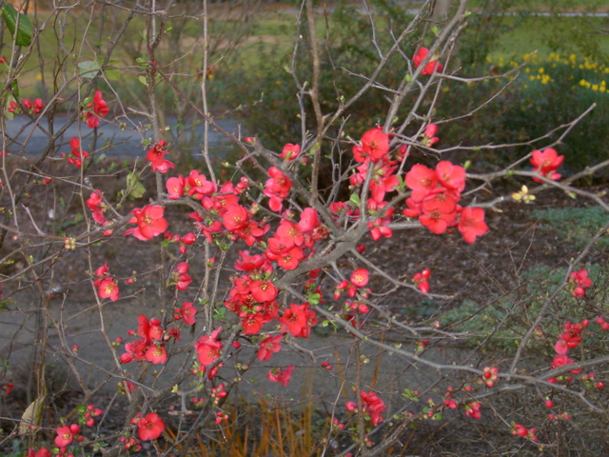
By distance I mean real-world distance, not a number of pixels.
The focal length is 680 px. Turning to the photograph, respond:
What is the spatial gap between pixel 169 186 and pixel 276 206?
295 millimetres

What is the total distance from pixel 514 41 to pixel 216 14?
6325mm

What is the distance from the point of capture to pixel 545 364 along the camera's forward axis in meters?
3.43

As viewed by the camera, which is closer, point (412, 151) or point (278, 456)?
point (278, 456)

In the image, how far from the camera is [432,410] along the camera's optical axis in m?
1.88

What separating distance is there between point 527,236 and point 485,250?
557 millimetres

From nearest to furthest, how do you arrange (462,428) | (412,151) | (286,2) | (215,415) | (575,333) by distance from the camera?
(575,333) < (215,415) < (462,428) < (412,151) < (286,2)

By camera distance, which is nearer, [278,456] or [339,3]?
[278,456]

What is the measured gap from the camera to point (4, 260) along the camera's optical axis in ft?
7.08

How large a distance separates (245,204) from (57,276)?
1.75m

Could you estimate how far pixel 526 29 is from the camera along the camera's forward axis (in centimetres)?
1041

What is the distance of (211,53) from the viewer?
5926 mm

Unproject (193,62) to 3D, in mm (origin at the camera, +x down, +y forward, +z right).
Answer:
(-1943, 7906, -1297)

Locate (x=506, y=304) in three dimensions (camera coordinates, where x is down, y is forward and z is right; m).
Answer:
(0.48, 4.27, 1.28)

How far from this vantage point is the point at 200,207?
5.61 ft

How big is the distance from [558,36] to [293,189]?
10.4 metres

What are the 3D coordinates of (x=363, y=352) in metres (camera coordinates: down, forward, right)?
(0.73, 3.97, 0.34)

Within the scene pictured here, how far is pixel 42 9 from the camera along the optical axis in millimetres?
7633

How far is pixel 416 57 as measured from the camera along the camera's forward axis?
74.6 inches

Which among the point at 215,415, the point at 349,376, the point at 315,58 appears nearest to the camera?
the point at 315,58

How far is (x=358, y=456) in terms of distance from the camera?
2.45 meters

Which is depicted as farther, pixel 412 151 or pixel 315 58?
pixel 412 151

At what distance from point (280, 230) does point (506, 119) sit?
21.3ft
